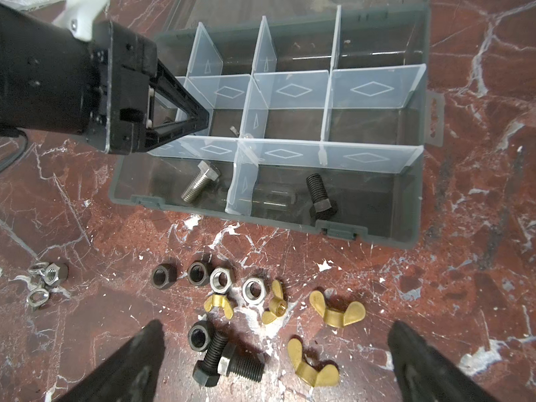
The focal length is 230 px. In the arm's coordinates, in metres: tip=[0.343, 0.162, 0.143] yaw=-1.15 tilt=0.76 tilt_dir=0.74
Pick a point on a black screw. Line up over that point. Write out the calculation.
Black screw: pixel (320, 197)
Where the gripper would land: (309, 292)
Error right in the picture ≈ 0.016 m
Error up in the picture ≈ 0.082 m
Picture right, in the arm's axes = (cos(yaw), sin(yaw)) = (cos(-1.15), sin(-1.15)) = (0.408, -0.913)
Picture up, in the arm's axes = (-sin(yaw), cos(yaw)) = (0.913, 0.408)
Move = error right × picture right + error up × picture up = 0.016 × (0.408, -0.913) + 0.082 × (0.913, 0.408) = (0.081, 0.019) m
Target = tip + move = (0.343, 0.162) + (0.081, 0.019) = (0.424, 0.181) m
Length of the move = √(0.081² + 0.019²) = 0.083 m
Lined up to begin with (within 0.02 m)? 0.083 ≥ 0.02, so no
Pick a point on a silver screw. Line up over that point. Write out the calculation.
Silver screw: pixel (200, 186)
Where the gripper would land: (309, 292)
Error right in the picture ≈ -0.117 m
Error up in the picture ≈ 0.105 m
Picture right, in the arm's axes = (cos(yaw), sin(yaw)) = (cos(-1.15), sin(-1.15)) = (0.408, -0.913)
Picture up, in the arm's axes = (-sin(yaw), cos(yaw)) = (0.913, 0.408)
Move = error right × picture right + error up × picture up = -0.117 × (0.408, -0.913) + 0.105 × (0.913, 0.408) = (0.048, 0.150) m
Target = tip + move = (0.343, 0.162) + (0.048, 0.150) = (0.391, 0.312) m
Length of the move = √(0.048² + 0.150²) = 0.157 m
Lined up to begin with (within 0.02 m)? 0.157 ≥ 0.02, so no
